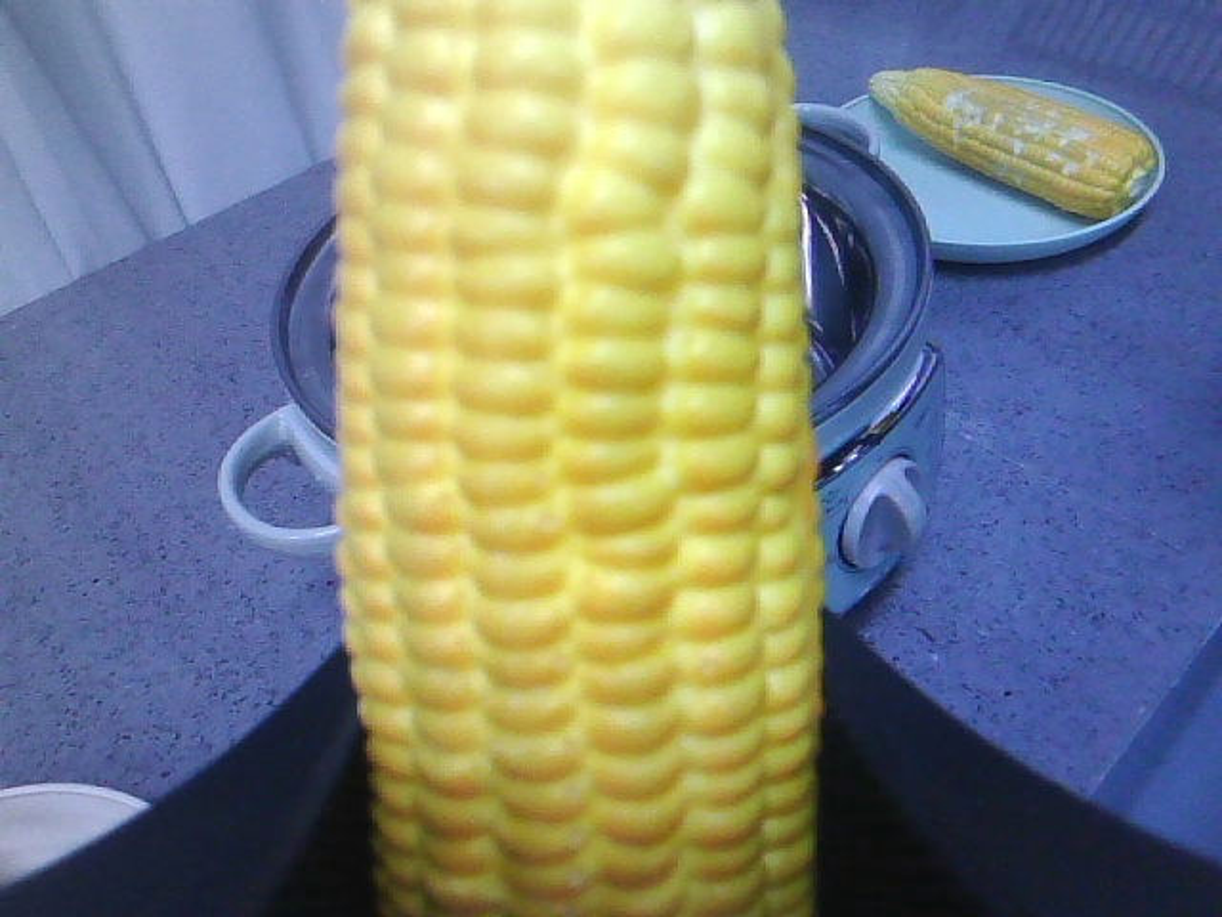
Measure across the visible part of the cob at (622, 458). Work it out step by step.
Actual span ≈ 4.3 cm
Edges: (342, 458), (814, 458)
Span in the image = 814 - 342 = 472 px
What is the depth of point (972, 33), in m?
0.739
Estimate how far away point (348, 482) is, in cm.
8.6
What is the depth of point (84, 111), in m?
0.614
